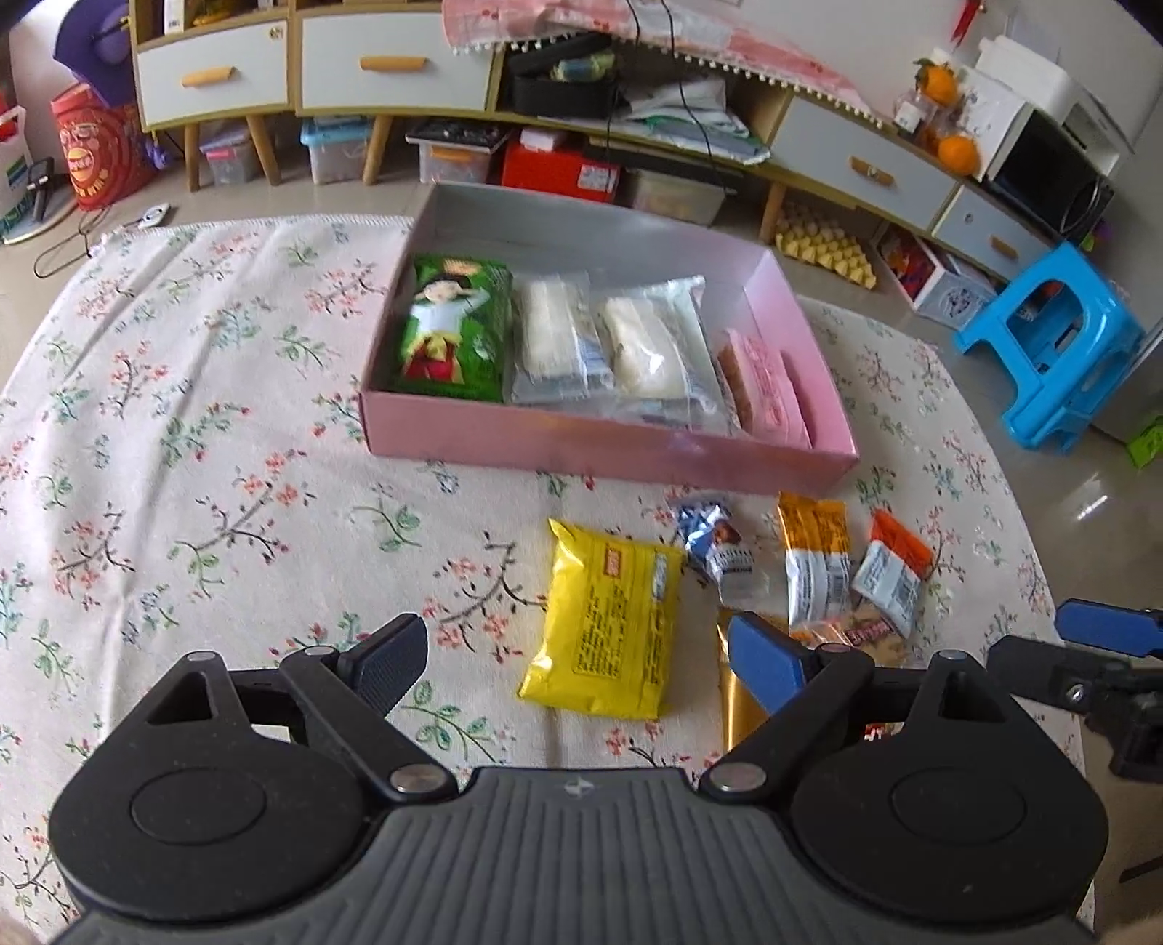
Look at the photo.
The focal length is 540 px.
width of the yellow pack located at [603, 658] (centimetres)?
5
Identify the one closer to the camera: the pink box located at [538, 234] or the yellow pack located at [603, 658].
yellow pack
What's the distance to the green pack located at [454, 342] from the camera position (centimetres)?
23
